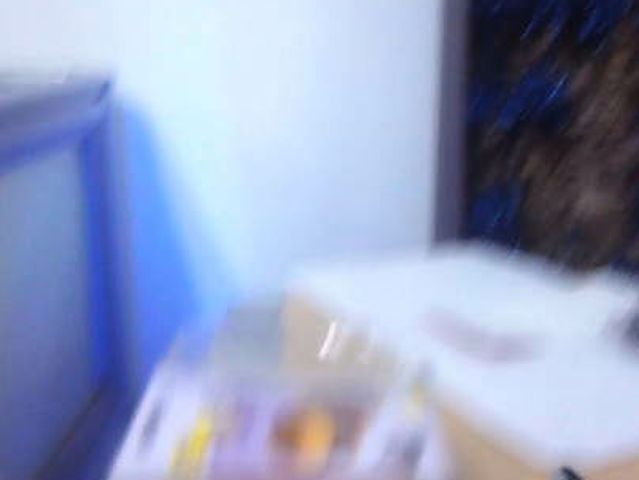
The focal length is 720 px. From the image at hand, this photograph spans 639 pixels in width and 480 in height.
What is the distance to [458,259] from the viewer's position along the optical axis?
18.15 inches

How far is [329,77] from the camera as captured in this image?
0.646 metres

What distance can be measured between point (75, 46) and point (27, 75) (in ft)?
0.160

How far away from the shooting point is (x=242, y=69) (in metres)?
0.649

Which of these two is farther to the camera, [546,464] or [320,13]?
[320,13]

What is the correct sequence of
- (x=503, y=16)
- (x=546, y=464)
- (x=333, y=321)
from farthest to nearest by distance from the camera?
(x=503, y=16) → (x=333, y=321) → (x=546, y=464)

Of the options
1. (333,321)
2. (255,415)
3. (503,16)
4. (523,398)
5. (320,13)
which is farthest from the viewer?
(320,13)

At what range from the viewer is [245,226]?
0.691 m

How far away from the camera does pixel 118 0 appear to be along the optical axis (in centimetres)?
64.0

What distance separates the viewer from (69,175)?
1.860ft

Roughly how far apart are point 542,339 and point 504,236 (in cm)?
20.3

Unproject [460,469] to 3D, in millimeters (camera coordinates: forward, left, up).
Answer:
(243, -46, -75)

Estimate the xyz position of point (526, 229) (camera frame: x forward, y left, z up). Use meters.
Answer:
(0.537, -0.156, 0.008)

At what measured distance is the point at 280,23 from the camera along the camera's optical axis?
2.087 ft

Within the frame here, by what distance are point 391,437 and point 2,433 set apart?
421mm

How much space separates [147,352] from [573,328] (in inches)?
19.17

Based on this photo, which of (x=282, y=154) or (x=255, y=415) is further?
(x=282, y=154)

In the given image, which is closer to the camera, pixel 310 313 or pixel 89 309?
pixel 310 313

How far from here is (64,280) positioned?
0.572 m

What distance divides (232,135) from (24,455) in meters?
0.310

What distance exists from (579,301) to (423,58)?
0.319m

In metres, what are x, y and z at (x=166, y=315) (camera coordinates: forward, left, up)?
(0.724, 0.151, -0.074)

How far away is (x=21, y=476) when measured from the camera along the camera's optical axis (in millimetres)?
525
